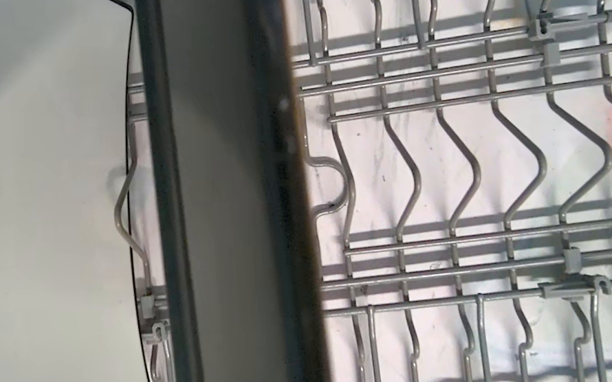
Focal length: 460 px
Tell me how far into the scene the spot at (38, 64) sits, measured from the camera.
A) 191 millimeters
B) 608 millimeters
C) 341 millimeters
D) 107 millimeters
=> A
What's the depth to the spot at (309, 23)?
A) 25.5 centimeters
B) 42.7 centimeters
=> A
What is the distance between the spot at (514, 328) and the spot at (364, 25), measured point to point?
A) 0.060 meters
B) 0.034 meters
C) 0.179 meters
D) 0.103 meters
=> C
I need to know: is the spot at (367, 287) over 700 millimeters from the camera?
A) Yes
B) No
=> B
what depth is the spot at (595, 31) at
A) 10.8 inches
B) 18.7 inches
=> A
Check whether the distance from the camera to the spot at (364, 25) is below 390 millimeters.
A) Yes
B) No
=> A
